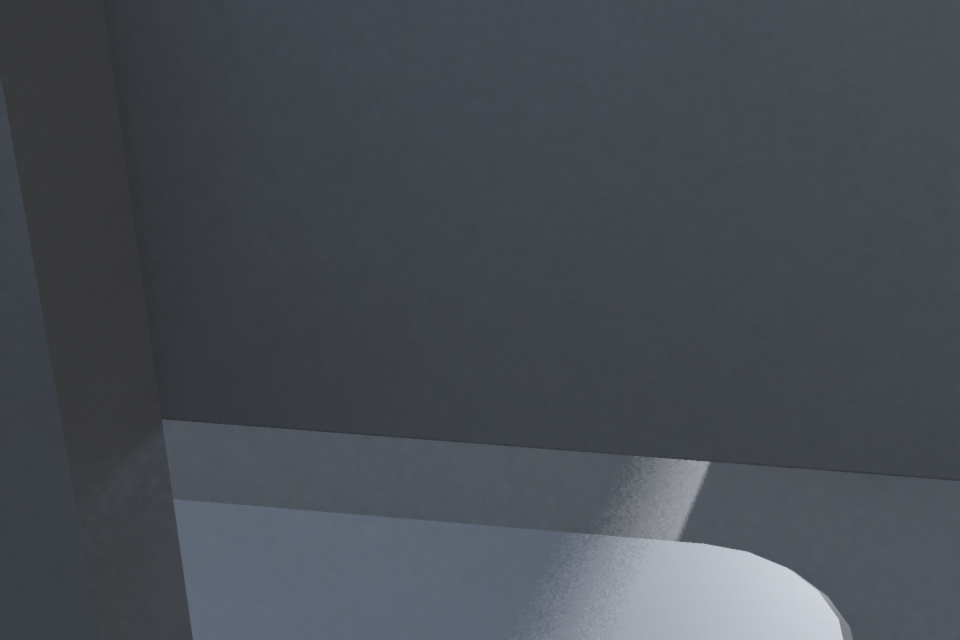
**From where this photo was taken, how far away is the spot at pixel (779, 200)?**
~188 millimeters

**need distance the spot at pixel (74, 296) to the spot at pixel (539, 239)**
~47 millimeters

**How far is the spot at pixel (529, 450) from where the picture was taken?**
~363 millimeters

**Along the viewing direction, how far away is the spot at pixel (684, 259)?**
~193 millimeters

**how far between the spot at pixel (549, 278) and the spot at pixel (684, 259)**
~14 millimeters

